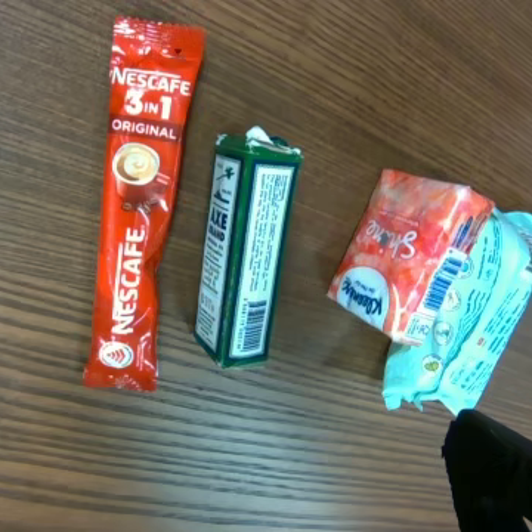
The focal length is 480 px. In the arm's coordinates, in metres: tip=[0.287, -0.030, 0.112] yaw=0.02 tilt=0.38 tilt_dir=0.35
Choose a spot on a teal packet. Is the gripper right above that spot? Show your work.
Teal packet: pixel (441, 370)
Going straight down, the gripper lands at: (110, 262)
Offset right in the image ~ 0.173 m
Offset up in the image ~ -0.075 m
Image right, in the arm's axes = (cos(yaw), sin(yaw)) = (cos(0.02), sin(0.02)) = (1.000, 0.020)
Image up, in the arm's axes = (-sin(yaw), cos(yaw)) = (-0.020, 1.000)
Move = offset right * image right + offset up * image up = 0.173 * (1.000, 0.020) + (-0.075) * (-0.020, 1.000) = (0.174, -0.072) m
New position = tip + move = (0.287, -0.030) + (0.174, -0.072) = (0.461, -0.102) m
Distance to move = sqrt(0.174**2 + (-0.072)**2) = 0.188 m
Lined up (within 0.02 m)? 0.188 >= 0.02, so no
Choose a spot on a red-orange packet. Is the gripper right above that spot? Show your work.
Red-orange packet: pixel (155, 46)
Going straight down, the gripper lands at: (110, 262)
Offset right in the image ~ 0.022 m
Offset up in the image ~ 0.082 m
Image right, in the arm's axes = (cos(yaw), sin(yaw)) = (cos(0.02), sin(0.02)) = (1.000, 0.020)
Image up, in the arm's axes = (-sin(yaw), cos(yaw)) = (-0.020, 1.000)
Move = offset right * image right + offset up * image up = 0.022 * (1.000, 0.020) + 0.082 * (-0.020, 1.000) = (0.020, 0.082) m
New position = tip + move = (0.287, -0.030) + (0.020, 0.082) = (0.307, 0.052) m
Distance to move = sqrt(0.020**2 + 0.082**2) = 0.084 m
Lined up (within 0.02 m)? 0.084 >= 0.02, so no
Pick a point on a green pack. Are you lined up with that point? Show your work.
Green pack: pixel (257, 163)
Going straight down, the gripper lands at: (110, 262)
Offset right in the image ~ 0.054 m
Offset up in the image ~ 0.041 m
Image right, in the arm's axes = (cos(yaw), sin(yaw)) = (cos(0.02), sin(0.02)) = (1.000, 0.020)
Image up, in the arm's axes = (-sin(yaw), cos(yaw)) = (-0.020, 1.000)
Move = offset right * image right + offset up * image up = 0.054 * (1.000, 0.020) + 0.041 * (-0.020, 1.000) = (0.053, 0.042) m
New position = tip + move = (0.287, -0.030) + (0.053, 0.042) = (0.340, 0.012) m
Distance to move = sqrt(0.053**2 + 0.042**2) = 0.068 m
Lined up (within 0.02 m)? 0.068 >= 0.02, so no
